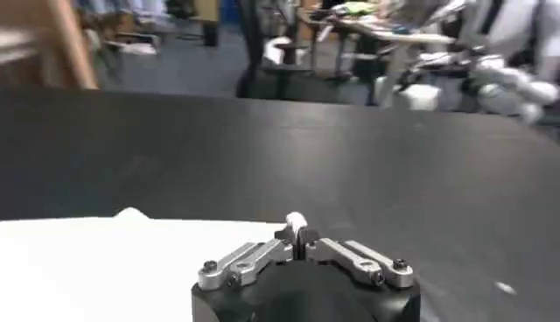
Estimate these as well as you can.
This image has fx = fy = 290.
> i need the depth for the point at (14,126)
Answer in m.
0.35 metres or so.
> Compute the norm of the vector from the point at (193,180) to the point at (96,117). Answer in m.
I get 0.22 metres.
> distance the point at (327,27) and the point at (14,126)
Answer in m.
roughly 1.85 metres
